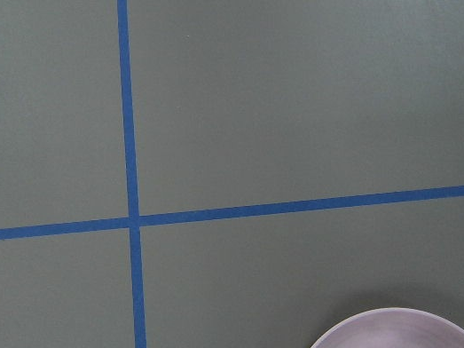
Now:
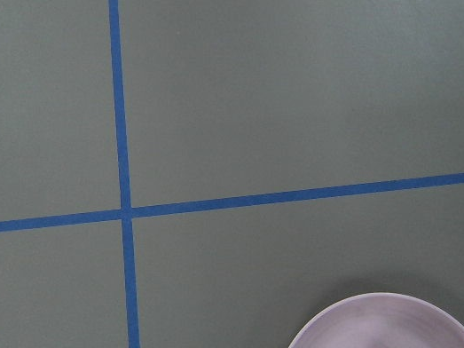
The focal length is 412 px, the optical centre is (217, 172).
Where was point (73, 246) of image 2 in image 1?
[79, 254]
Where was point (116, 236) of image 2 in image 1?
[123, 245]
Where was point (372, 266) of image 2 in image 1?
[385, 279]
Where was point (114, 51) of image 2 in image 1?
[122, 55]
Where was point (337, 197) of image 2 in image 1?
[350, 207]
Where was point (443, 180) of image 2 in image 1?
[459, 191]
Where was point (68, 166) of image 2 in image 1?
[75, 172]
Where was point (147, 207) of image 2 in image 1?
[155, 215]
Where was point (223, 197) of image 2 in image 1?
[233, 206]
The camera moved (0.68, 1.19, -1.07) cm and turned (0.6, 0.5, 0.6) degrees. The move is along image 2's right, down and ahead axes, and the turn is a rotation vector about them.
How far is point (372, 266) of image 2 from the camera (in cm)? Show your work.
Same point in image 1: (385, 279)
Lens distortion: small
Corrected for the turn = (385, 279) rotated by (-0.6, -0.5, -0.6) degrees = (382, 281)
Parallax in y = 281 - 266 = 15 px
Pixels from centre = 281 - 172 = 109 px
Depth = (focal length * move down - pixels from centre * move ahead) / parallax = (412 * 1.19 - 109 * (-1.07)) / 15 = (490.28 - (-116.63)) / 15 = 606.91 / 15 = 40.5 cm
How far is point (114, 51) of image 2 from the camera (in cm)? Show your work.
Same point in image 1: (122, 55)
Lens distortion: small
Corrected for the turn = (122, 55) rotated by (-0.6, -0.5, -0.6) degrees = (117, 60)
Parallax in y = 60 - 51 = 9 px, too small to triangulate
Depth by eye ~ 44.2 cm
